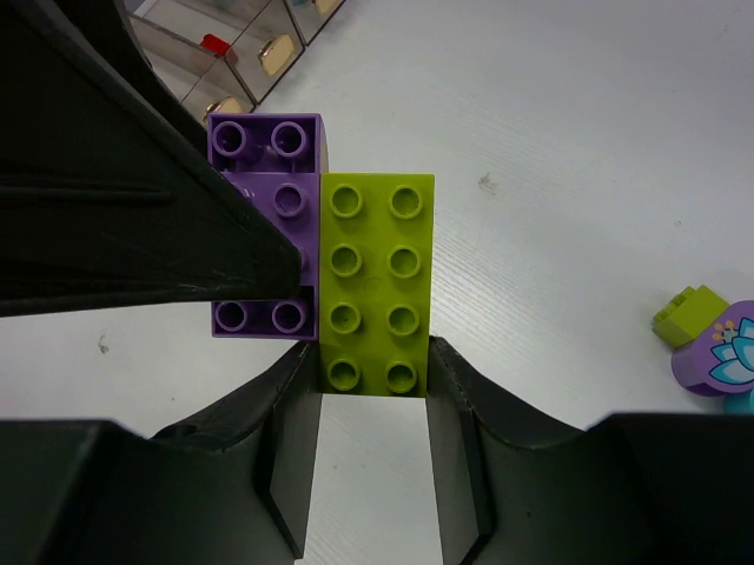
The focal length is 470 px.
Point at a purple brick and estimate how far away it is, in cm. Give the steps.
Location: (247, 141)
Edges: (209, 143), (324, 143)
Size in pixels = 324 - 209 = 115 px
Real size ~ 3.1 cm
Distance from the camera = focal length * real size / size in pixels = 470 * 3.1 / 115 = 12.7 cm
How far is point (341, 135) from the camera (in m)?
0.420
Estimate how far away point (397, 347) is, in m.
0.129
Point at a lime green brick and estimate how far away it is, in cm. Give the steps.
Location: (375, 220)
Edges: (374, 394), (377, 174)
Size in pixels = sqrt((377 - 374)**2 + (394 - 174)**2) = 220 px
Real size ~ 6.1 cm
Distance from the camera = focal length * real size / size in pixels = 470 * 6.1 / 220 = 13.0 cm
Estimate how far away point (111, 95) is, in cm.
8.8
